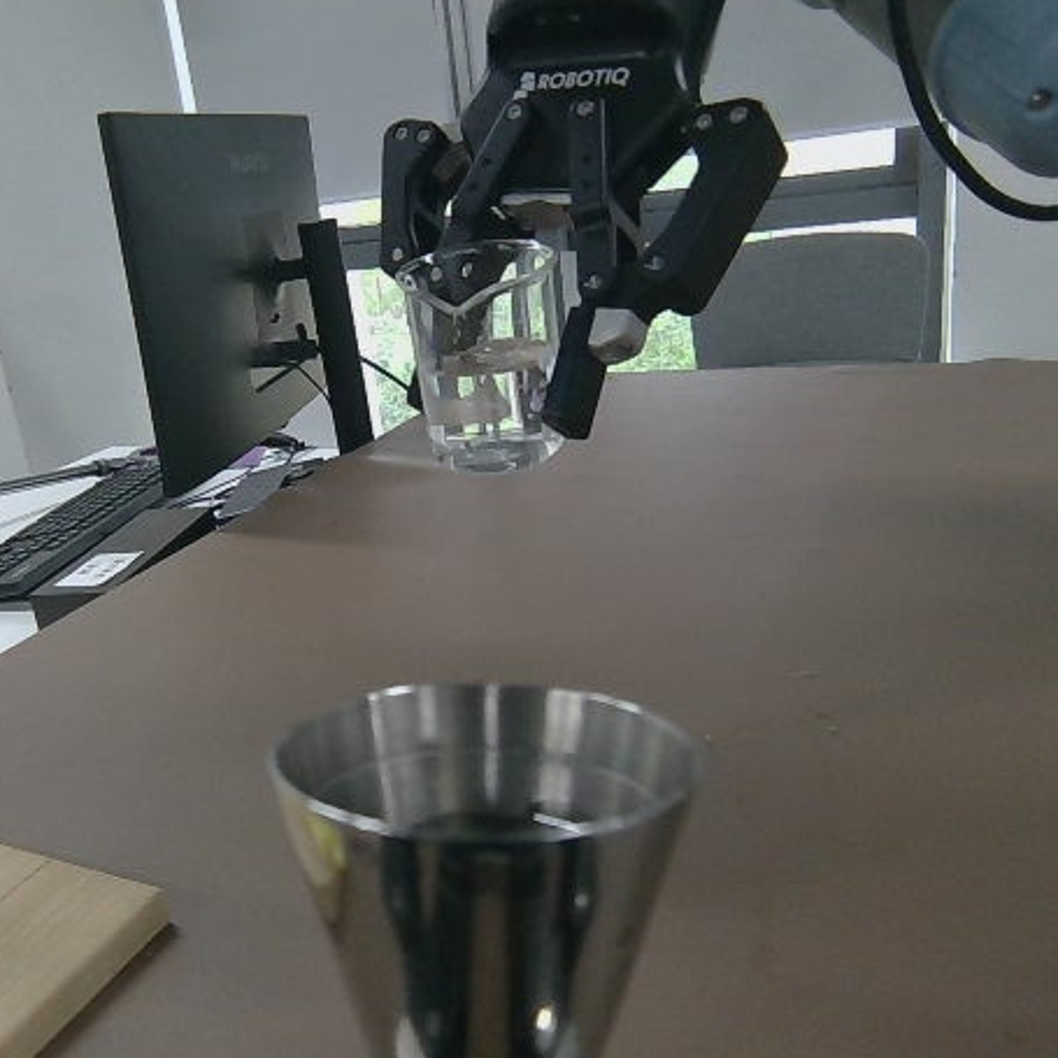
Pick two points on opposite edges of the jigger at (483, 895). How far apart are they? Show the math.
Real size ≈ 4.2 cm
Opposite edges: (312, 895), (654, 895)
Size in pixels = 654 − 312 = 342 px
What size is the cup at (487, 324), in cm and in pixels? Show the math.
Real size ≈ 7.1 cm
Opposite edges: (472, 244), (514, 468)
Size in pixels = √((514 − 472)² + (468 − 244)²) = 228 px
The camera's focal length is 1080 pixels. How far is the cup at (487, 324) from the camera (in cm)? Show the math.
Distance from the camera = focal length × real size ÷ size in pixels = 1080 × 7.1 ÷ 228 = 33.6 cm
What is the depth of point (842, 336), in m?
2.082
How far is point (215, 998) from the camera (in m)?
0.401
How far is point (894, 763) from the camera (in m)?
0.483
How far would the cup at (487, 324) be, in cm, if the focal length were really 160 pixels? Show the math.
Distance from the camera = focal length × real size ÷ size in pixels = 160 × 7.1 ÷ 228 = 5.0 cm
